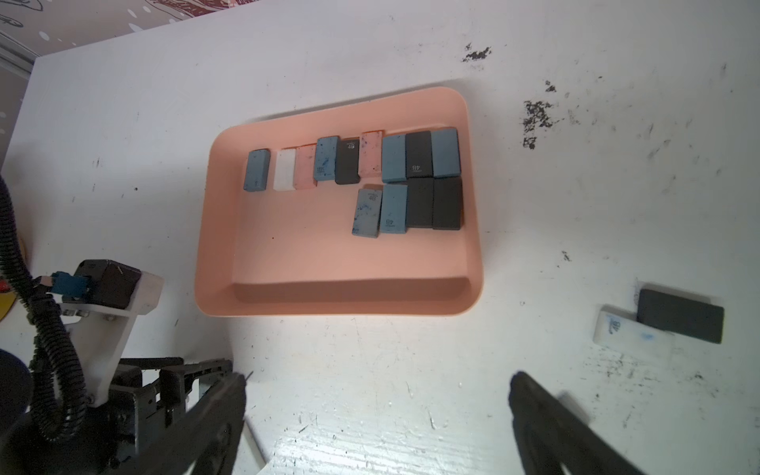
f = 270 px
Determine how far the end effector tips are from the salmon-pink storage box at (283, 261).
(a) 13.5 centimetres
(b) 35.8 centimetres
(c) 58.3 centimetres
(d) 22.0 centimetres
d
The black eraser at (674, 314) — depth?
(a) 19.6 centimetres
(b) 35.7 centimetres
a
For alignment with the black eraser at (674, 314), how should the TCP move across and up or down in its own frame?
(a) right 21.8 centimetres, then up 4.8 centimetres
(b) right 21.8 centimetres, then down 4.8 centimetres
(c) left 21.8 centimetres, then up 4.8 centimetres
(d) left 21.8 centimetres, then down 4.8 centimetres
b
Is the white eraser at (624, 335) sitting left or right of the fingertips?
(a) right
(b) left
a
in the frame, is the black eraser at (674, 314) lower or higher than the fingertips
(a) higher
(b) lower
a
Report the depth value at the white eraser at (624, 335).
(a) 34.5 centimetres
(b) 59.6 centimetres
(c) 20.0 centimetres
c
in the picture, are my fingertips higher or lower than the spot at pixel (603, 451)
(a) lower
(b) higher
b
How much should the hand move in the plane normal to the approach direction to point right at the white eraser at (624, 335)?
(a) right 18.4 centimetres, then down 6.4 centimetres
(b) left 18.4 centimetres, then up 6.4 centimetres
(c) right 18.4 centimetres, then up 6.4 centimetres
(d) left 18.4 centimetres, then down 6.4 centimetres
a
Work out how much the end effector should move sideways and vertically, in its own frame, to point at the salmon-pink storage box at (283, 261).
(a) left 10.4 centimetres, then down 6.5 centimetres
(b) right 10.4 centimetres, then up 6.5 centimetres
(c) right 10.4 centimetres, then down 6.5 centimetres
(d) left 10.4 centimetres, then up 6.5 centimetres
a
